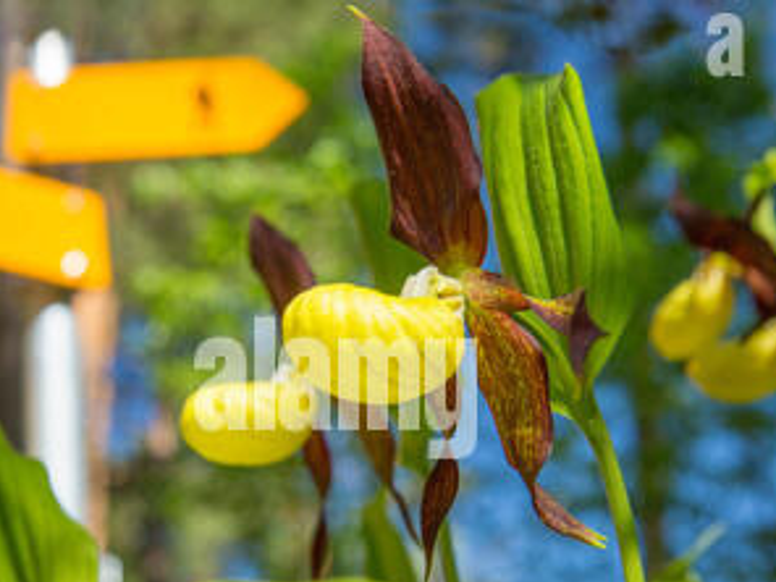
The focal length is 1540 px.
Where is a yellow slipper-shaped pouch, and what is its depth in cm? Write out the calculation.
Pixel: (373, 342)
Edges: (284, 334), (462, 349)
Apparent size = √((462 − 284)² + (349 − 334)²) = 179 px
Physical size ≈ 3.2 cm
Depth = focal length × physical size / apparent size = 1540 × 3.2 / 179 = 27.5 cm
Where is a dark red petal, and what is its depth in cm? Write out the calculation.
Pixel: (426, 155)
Edges: (368, 19), (462, 266)
Apparent size = √((462 − 368)² + (266 − 19)²) = 264 px
Physical size ≈ 5.0 cm
Depth = focal length × physical size / apparent size = 1540 × 5.0 / 264 = 29.2 cm
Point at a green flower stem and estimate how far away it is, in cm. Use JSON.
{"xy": [617, 512], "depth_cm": 29.7}
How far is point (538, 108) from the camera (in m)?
0.286
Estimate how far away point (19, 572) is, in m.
0.422
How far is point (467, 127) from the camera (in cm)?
28.7
